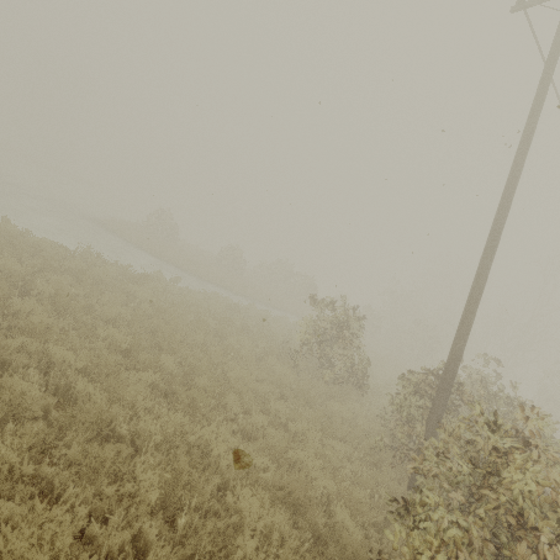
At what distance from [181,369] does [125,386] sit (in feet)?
6.79

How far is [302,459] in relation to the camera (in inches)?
258

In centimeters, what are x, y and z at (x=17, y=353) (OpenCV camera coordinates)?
(-416, 118, 636)

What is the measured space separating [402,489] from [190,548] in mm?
5150

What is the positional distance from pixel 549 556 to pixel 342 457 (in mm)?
4272

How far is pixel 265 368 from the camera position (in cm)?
1094

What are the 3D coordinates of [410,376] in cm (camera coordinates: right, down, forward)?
(307, 229, 918)

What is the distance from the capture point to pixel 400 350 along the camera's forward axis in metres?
30.5

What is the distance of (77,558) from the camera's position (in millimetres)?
3519

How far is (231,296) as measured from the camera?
23.5 metres

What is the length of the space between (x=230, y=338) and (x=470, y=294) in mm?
6639

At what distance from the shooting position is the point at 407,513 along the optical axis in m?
5.10

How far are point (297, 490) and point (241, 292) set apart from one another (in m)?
21.3

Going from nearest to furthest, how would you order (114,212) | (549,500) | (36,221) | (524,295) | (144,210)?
(549,500), (36,221), (114,212), (524,295), (144,210)

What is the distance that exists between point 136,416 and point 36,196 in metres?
25.7

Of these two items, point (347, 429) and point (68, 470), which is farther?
point (347, 429)

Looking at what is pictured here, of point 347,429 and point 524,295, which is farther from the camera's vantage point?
point 524,295

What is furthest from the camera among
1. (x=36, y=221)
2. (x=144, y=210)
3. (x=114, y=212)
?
(x=144, y=210)

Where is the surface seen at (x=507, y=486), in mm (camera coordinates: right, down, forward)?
(2507, 2280, 4242)

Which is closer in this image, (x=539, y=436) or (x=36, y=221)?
(x=539, y=436)

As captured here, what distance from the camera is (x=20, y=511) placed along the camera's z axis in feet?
11.5

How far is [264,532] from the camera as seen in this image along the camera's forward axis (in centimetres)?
433
